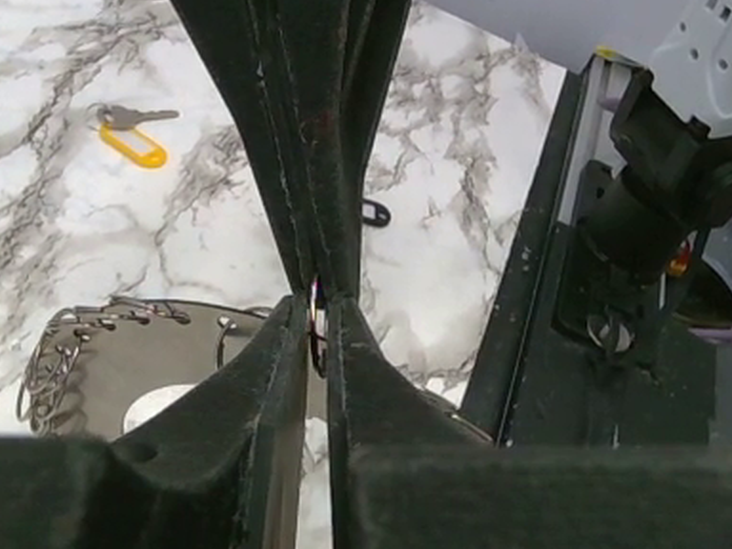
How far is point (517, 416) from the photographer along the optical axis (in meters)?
0.433

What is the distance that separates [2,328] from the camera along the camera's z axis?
362 millimetres

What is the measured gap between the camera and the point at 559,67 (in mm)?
722

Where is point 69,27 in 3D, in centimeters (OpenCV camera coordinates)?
(-21.7, -18.0, 52.8)

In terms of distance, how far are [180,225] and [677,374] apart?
329 millimetres

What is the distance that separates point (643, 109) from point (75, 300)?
0.347m

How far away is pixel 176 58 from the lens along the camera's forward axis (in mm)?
544

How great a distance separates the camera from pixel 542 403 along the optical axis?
444mm

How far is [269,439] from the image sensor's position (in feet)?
0.277

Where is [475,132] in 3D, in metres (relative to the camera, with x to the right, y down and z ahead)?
(0.089, -0.116, 0.603)

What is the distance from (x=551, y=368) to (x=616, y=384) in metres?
0.043

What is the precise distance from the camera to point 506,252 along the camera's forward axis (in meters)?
0.520

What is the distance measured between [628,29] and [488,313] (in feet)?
1.379

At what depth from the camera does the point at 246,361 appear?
0.108 meters

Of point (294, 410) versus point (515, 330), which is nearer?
point (294, 410)

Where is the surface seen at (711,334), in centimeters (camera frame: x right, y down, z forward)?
(23.9, 4.1, 52.4)

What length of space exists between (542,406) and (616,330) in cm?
8.9

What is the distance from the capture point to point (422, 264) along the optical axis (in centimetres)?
48.6

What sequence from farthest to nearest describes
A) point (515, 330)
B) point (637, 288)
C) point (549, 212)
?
1. point (549, 212)
2. point (637, 288)
3. point (515, 330)

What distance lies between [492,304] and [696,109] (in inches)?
6.58

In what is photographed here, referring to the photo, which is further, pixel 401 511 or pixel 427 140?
pixel 427 140

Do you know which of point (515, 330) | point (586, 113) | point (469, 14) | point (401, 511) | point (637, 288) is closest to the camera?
point (401, 511)

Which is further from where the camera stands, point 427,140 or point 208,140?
point 427,140
